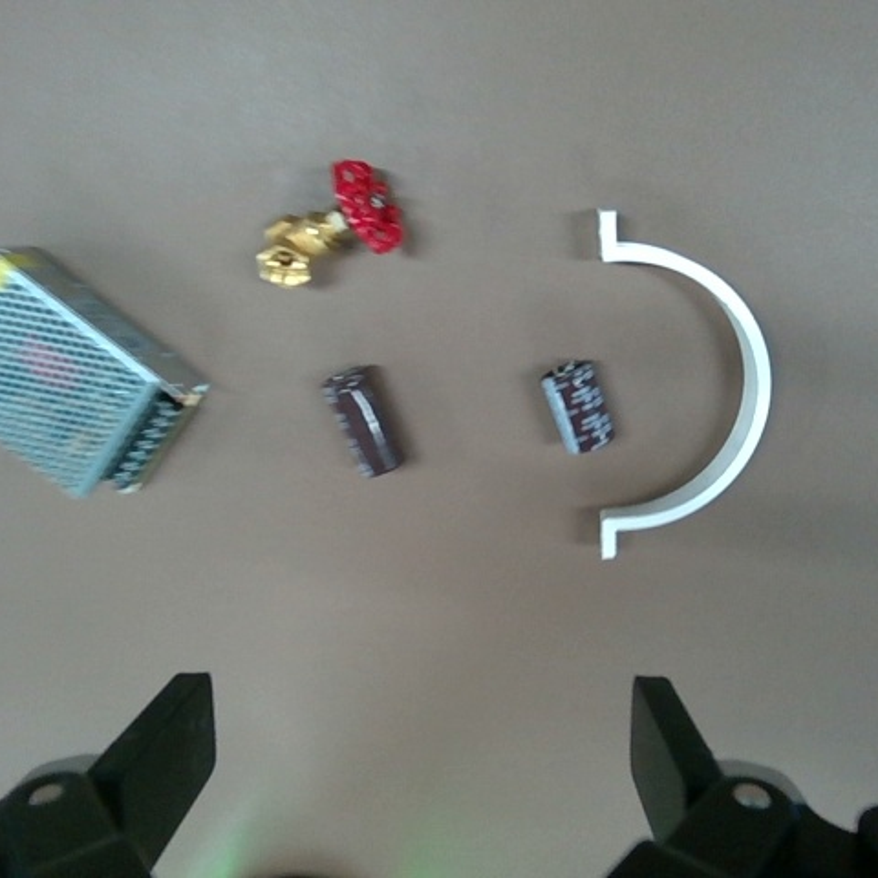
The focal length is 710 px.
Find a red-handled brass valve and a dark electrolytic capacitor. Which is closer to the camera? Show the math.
Red-handled brass valve: pixel (364, 214), depth ≈ 35.4 cm
Dark electrolytic capacitor: pixel (573, 388), depth ≈ 39.2 cm
Compare the depths: 35.4 < 39.2
Closer to the camera: red-handled brass valve
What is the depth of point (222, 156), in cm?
39.4
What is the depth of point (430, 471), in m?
0.444
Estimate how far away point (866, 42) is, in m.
0.350
